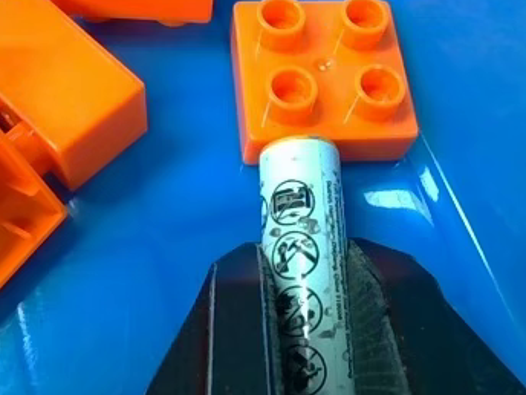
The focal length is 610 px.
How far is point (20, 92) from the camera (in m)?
0.10
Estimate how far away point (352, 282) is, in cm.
9.2
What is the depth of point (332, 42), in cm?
11.8
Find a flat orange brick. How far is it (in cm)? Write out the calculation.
Pixel: (327, 77)
Edges: (235, 81), (408, 76)
Size in pixels = √((408 − 235)² + (81 − 76)²) = 173 px
True size ≈ 3.3 cm
Depth = focal length × true size ÷ size in pixels = 610 × 3.3 ÷ 173 = 11.6 cm
